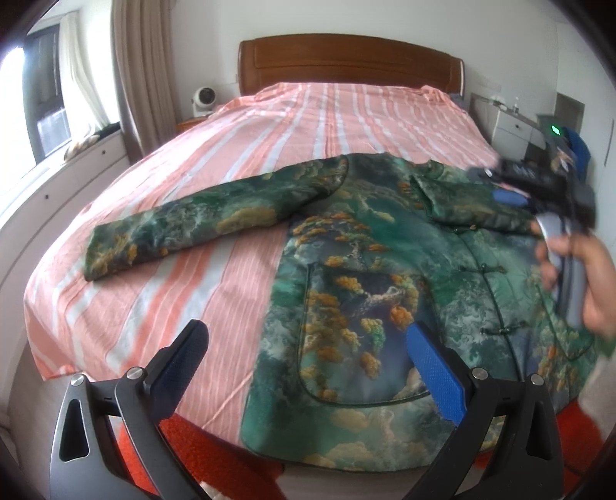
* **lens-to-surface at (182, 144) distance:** 30.1 in
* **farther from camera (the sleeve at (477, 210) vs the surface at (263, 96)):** the surface at (263, 96)
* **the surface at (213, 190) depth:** 15.7 in
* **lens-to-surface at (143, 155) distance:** 61.2 in
